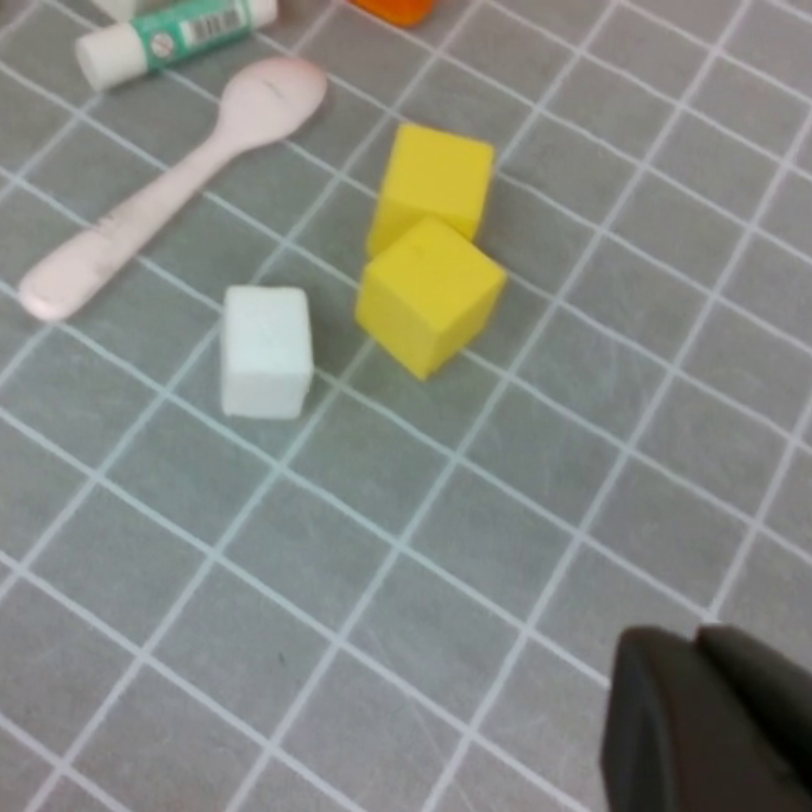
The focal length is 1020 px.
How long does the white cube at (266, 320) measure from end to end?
~46 mm

